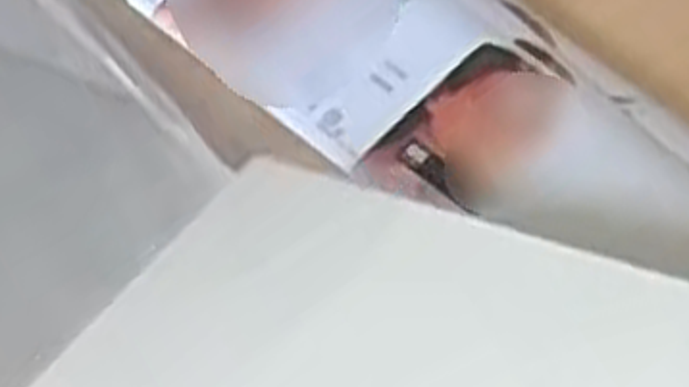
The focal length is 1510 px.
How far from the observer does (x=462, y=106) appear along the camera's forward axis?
0.630 metres

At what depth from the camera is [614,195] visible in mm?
600

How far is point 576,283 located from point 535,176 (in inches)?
4.90

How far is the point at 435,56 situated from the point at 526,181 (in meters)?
0.072

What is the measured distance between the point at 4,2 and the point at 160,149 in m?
0.106

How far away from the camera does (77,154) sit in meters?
0.644

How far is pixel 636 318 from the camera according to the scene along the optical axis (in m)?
0.478

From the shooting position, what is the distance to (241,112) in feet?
2.132

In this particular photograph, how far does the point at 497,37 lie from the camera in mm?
648

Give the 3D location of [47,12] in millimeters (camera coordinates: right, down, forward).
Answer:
(-132, -81, 682)

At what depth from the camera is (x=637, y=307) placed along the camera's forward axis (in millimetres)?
481

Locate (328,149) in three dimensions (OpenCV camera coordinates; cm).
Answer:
(-0.7, -1.9, 63.4)

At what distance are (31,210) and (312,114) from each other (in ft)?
0.402

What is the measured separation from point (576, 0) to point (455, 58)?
0.279 ft

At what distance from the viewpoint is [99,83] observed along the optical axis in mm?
661

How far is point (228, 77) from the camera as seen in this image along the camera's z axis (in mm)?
663

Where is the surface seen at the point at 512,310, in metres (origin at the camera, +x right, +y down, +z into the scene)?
(0.054, 0.038, 0.482)

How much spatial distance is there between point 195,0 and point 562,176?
0.626 feet
